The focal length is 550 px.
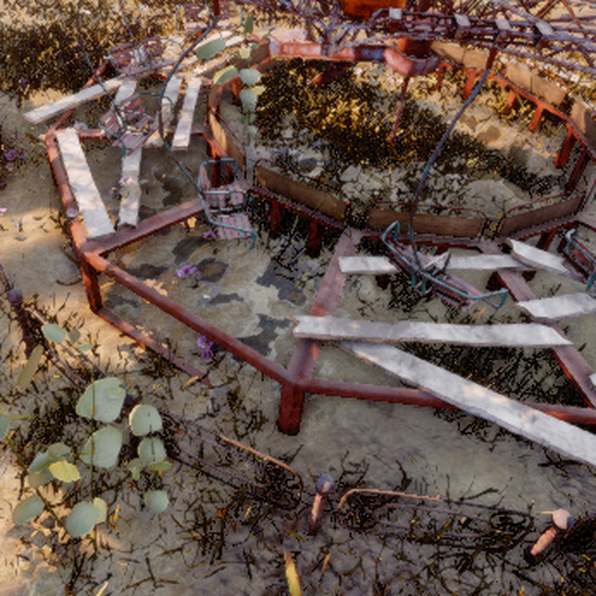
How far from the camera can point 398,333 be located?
6.10 metres

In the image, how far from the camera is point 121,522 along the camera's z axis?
584 centimetres

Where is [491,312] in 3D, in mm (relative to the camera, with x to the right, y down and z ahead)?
(2823, 142, 8476)

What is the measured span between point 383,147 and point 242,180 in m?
3.57

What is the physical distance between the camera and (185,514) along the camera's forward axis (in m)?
5.84

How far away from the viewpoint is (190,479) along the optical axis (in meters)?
6.17

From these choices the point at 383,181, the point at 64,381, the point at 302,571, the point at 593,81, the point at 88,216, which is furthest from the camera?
the point at 593,81

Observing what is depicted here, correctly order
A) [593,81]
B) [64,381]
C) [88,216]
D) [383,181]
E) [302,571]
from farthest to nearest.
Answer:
[593,81], [383,181], [88,216], [64,381], [302,571]

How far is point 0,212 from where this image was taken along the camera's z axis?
825 centimetres

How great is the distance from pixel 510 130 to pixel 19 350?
10.1m

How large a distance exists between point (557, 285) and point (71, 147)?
314 inches

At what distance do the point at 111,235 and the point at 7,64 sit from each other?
5953 millimetres

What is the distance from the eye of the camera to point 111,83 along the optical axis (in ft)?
32.5

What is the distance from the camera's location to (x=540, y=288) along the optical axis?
895 cm

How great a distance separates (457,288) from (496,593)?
2578mm

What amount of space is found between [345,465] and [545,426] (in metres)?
1.99

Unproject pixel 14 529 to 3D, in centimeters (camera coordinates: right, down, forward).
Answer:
(-279, 222, 555)

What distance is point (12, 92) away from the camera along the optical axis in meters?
9.94

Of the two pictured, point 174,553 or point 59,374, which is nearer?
point 174,553

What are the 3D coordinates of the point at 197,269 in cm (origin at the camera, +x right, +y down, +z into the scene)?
(-143, -44, 762)

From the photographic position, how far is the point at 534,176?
34.3ft

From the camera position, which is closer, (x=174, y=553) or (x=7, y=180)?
(x=174, y=553)

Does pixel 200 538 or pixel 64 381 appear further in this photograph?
pixel 64 381
